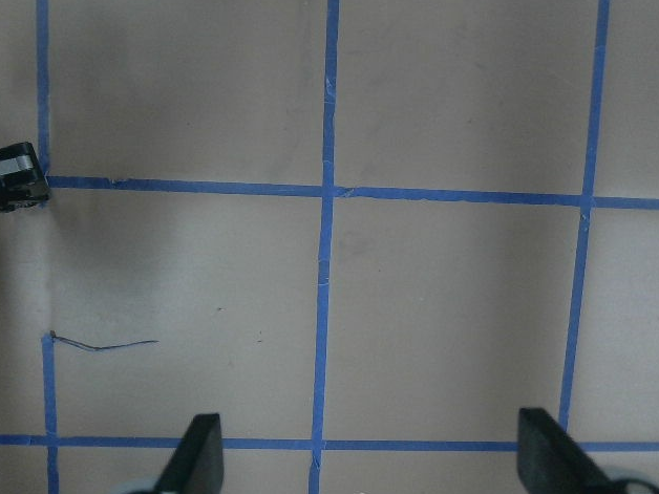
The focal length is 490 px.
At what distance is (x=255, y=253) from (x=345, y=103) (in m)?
0.15

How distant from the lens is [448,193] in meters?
0.44

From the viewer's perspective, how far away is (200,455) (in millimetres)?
122

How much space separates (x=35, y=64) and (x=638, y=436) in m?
0.66

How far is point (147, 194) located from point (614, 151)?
1.383ft

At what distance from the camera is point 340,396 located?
0.46 metres

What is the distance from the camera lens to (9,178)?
336 mm

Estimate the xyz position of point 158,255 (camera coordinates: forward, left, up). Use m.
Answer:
(0.434, 0.152, -0.007)

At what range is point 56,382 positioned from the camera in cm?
44.6

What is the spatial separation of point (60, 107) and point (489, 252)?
39.8cm

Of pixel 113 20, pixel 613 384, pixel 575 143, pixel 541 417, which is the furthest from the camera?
pixel 613 384

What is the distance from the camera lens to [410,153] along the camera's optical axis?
431 mm

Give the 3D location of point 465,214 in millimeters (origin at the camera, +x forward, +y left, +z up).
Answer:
(440, -124, 30)

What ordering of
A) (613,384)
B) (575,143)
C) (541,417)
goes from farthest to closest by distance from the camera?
(613,384)
(575,143)
(541,417)

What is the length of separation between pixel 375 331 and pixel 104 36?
349 millimetres

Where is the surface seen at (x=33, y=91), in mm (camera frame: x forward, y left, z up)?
(412, 252, 132)

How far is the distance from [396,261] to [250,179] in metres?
0.15

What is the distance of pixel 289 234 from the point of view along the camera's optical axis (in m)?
0.44

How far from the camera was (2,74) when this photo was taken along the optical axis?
1.341 ft

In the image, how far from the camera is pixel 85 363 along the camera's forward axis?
445 mm

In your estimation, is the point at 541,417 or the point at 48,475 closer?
the point at 541,417

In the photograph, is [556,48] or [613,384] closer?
[556,48]
